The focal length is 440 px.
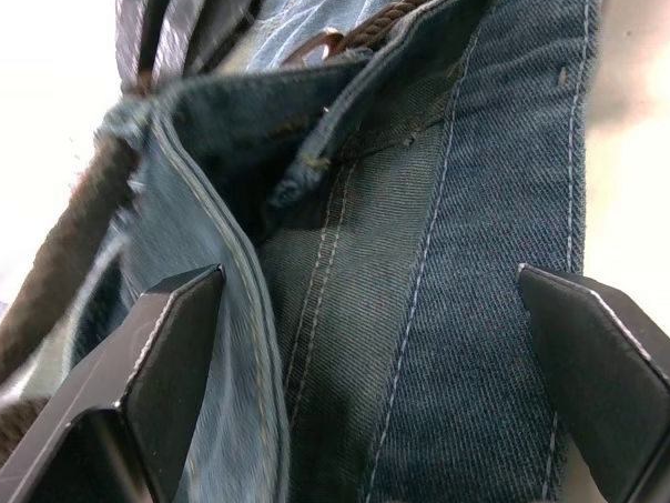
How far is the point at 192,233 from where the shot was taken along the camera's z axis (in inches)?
3.75

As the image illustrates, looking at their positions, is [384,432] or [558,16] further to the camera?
[558,16]

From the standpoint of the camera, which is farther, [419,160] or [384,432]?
[419,160]

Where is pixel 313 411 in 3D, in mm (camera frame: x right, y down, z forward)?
(-5, 40, 108)

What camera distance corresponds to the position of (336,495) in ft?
0.32

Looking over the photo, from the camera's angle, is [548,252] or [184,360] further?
[548,252]

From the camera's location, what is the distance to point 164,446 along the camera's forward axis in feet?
0.21

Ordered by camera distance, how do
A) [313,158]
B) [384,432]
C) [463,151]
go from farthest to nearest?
[313,158] → [463,151] → [384,432]

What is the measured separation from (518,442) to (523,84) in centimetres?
8.5

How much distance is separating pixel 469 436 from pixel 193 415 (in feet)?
0.17

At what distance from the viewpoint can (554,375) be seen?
0.08m

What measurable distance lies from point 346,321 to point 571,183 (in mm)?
64

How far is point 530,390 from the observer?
0.08 metres

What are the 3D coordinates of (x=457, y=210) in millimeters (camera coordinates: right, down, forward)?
(31, -10, 108)

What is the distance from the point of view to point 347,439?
9.9 centimetres

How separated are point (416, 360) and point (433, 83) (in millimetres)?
80

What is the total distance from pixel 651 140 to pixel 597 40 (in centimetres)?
3.3

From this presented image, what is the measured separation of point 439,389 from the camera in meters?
0.09

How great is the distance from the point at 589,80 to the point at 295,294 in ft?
0.33

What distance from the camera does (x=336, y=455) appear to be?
9.9 cm

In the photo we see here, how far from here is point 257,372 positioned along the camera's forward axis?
0.08 m

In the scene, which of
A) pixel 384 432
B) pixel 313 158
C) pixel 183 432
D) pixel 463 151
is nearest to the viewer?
pixel 183 432

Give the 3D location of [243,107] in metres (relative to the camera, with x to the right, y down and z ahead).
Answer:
(-0.026, -0.041, 0.123)
